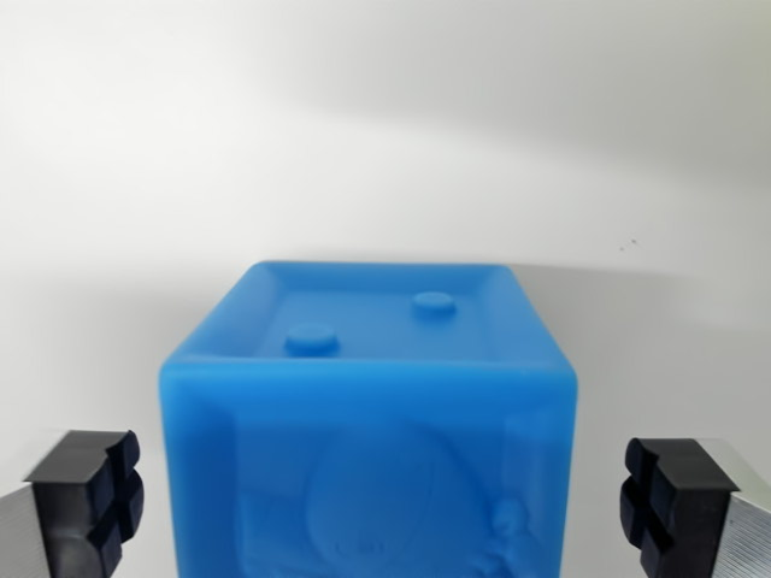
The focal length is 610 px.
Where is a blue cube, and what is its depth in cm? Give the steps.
Pixel: (368, 418)
Opposite edges: (164, 420), (574, 420)
Apparent size = 574 - 164 = 410 px
Actual size: about 5.5 cm
Depth = focal length * actual size / apparent size = 610 * 5.5 / 410 = 8.2 cm
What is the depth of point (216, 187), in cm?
12.2
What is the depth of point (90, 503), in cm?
8.7
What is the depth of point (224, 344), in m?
0.090
